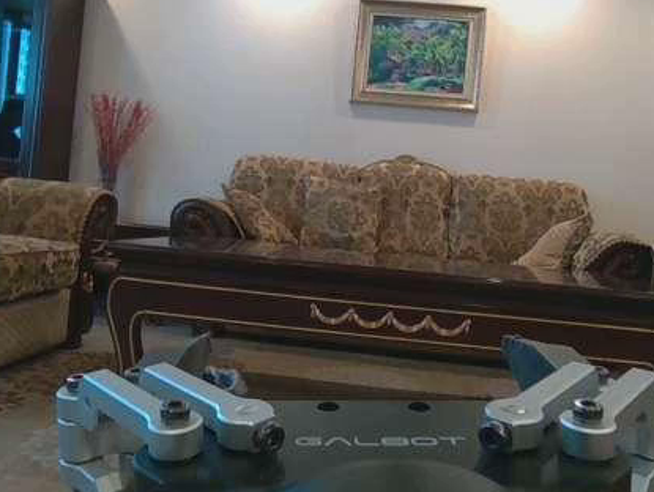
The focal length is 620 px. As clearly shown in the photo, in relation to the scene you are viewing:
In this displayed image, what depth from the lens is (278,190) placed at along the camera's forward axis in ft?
11.839

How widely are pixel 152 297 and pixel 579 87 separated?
3.025 m

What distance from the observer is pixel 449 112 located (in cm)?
382.1

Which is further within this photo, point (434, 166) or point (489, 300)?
point (434, 166)

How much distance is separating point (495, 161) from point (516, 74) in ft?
1.824

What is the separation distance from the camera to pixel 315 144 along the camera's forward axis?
3903 mm

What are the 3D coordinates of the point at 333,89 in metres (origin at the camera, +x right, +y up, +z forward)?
(0.037, 1.004, 3.879)

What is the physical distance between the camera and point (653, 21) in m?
3.687

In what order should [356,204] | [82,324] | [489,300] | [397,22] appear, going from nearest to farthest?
[489,300] → [82,324] → [356,204] → [397,22]

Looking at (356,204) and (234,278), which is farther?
(356,204)

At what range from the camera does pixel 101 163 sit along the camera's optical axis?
3.837 m

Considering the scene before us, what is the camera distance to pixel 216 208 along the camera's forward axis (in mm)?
3054

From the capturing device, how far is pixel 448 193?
11.754ft

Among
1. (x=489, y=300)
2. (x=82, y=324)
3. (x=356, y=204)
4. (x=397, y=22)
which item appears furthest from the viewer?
(x=397, y=22)

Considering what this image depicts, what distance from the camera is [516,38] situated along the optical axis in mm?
3764

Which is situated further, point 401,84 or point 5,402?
point 401,84

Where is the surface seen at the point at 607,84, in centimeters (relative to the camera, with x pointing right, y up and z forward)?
(172.4, 99.7, 372.4)

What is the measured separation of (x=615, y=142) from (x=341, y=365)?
2.280 m

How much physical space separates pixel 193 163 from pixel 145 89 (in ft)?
1.925

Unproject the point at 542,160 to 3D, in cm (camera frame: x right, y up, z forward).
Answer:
(133.0, 53.5, 377.9)

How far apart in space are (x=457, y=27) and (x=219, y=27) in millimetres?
1525

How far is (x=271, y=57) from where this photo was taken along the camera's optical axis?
3905 mm

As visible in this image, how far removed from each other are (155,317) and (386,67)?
100.57 inches
